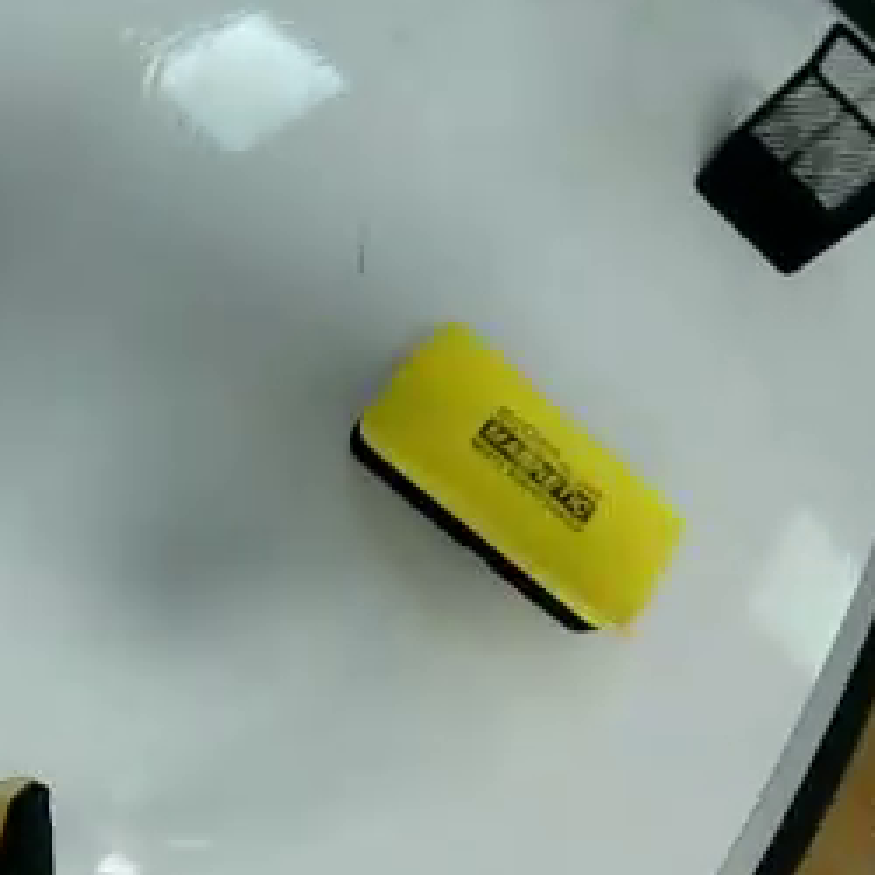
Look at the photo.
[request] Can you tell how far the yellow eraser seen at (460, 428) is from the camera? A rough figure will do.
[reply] About 23 centimetres from the camera.
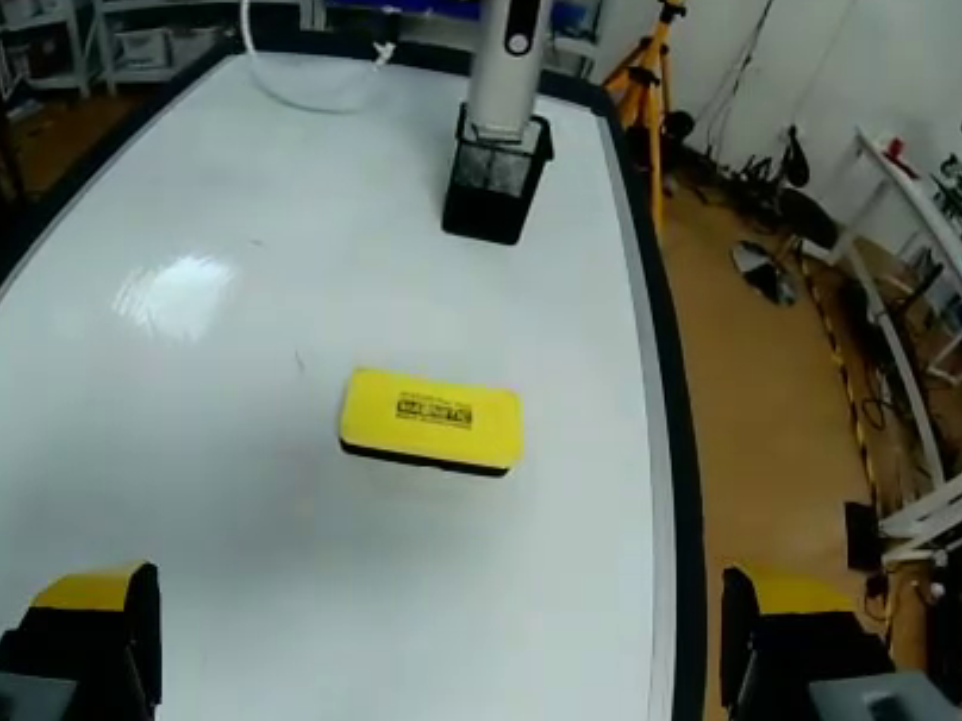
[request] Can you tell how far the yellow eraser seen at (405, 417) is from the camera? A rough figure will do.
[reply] About 30 centimetres from the camera.
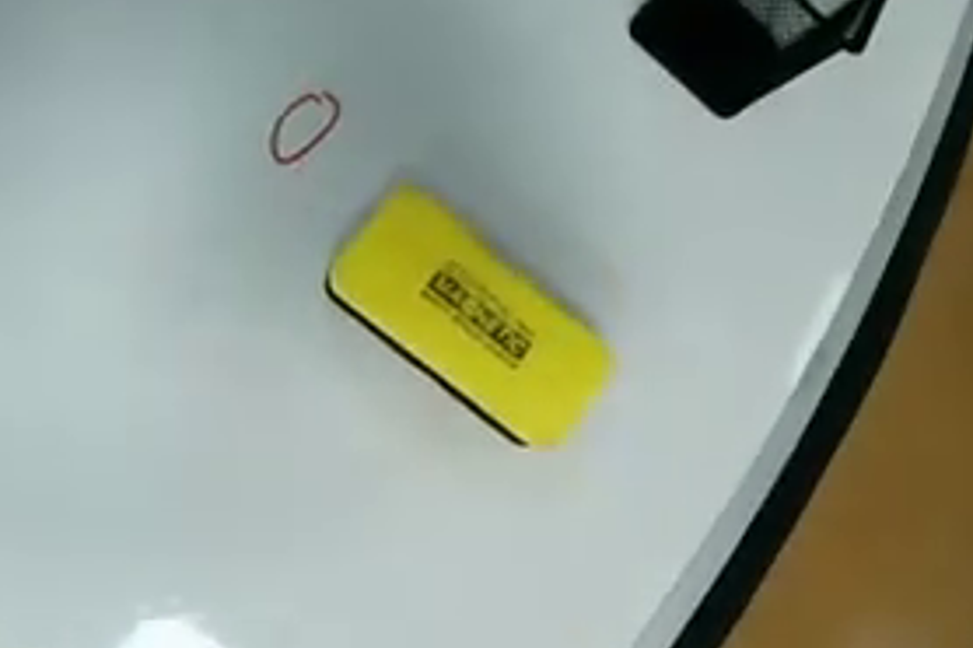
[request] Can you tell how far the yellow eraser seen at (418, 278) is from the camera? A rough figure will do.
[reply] About 27 centimetres from the camera.
